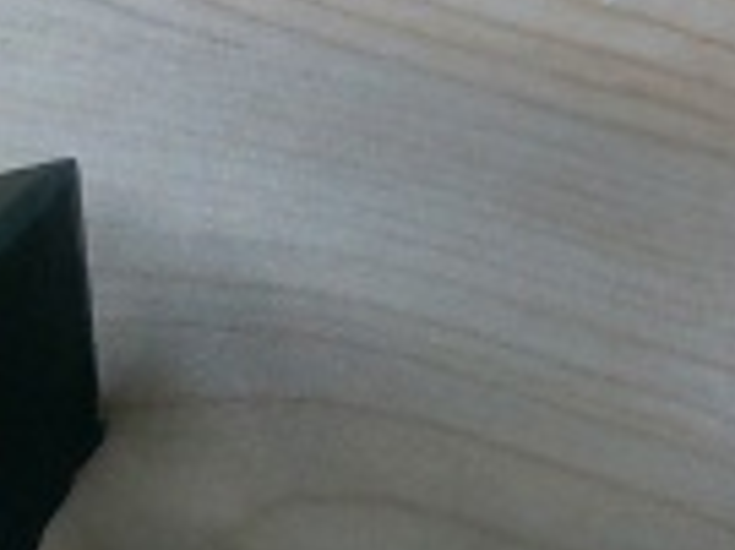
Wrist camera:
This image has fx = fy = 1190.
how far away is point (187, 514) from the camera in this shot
0.10 m.
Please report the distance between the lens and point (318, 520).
0.10 m.
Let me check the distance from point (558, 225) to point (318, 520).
0.03 m.
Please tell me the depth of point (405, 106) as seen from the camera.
0.11 m.
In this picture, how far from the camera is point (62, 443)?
0.09 m.
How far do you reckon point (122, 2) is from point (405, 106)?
0.03 m.
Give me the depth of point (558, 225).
0.11 m.
